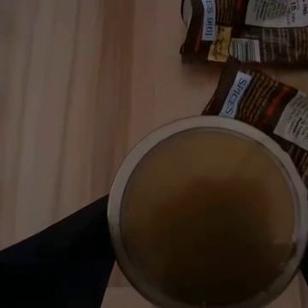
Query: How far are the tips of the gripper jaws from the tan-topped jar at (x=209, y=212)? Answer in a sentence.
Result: The gap is 2.5 cm.
